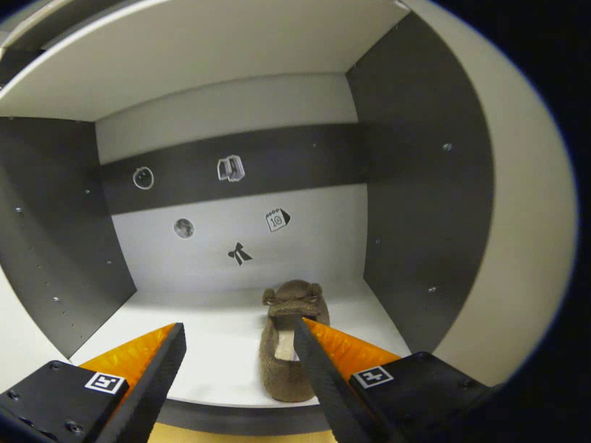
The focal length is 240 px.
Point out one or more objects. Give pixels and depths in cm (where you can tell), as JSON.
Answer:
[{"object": "shelved slipper", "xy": [285, 345]}, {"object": "white shelf", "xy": [203, 341], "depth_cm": 28.7}]

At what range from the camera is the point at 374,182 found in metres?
0.368

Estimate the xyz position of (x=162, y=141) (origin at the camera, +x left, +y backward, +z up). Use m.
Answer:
(0.232, -0.344, 0.169)

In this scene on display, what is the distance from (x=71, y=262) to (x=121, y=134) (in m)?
0.292

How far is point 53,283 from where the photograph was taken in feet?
0.592

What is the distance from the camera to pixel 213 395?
18.8 cm

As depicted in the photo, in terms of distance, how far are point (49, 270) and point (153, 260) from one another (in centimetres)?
23.5

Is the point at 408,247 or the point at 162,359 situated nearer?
the point at 162,359

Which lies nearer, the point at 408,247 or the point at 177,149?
the point at 408,247

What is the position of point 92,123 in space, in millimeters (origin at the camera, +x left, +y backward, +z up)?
(388, -291, 236)

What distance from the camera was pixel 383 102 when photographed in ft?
0.848

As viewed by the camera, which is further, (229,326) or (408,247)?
(229,326)

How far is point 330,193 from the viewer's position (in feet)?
1.344

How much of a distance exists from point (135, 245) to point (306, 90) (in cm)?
48.4

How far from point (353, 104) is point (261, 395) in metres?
0.509

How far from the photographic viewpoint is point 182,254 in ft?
1.350

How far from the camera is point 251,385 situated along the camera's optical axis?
21.0 centimetres

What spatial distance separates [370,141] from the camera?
1.130ft
